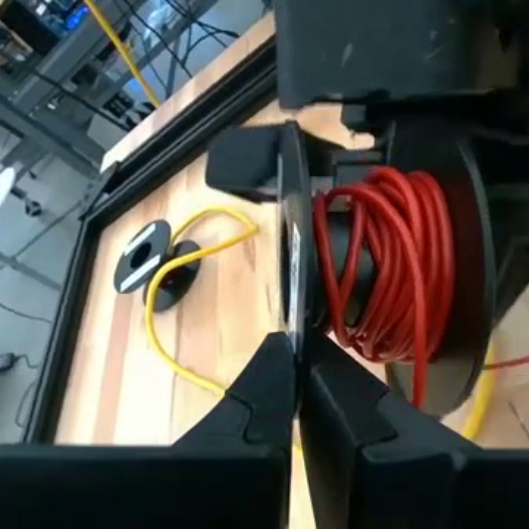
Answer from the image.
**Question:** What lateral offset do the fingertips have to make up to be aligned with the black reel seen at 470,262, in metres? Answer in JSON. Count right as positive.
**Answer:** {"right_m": 0.036}

